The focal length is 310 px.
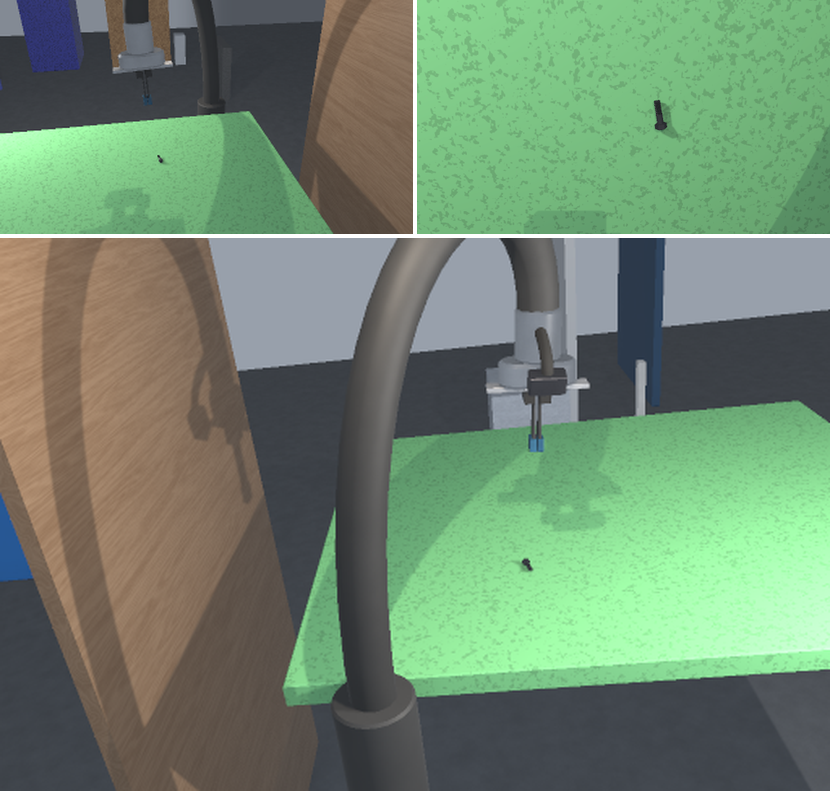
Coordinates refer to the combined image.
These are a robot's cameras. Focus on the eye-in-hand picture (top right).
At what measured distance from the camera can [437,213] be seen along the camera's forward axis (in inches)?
11.90

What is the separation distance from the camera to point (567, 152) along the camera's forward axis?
0.283 m

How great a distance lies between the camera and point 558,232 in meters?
0.305

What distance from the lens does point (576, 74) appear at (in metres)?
0.265

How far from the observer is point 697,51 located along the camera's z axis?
10.14 inches

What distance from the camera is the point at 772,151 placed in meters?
0.278

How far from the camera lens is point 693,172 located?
0.285 metres

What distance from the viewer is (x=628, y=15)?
0.252m

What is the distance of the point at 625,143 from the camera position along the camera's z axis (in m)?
0.280
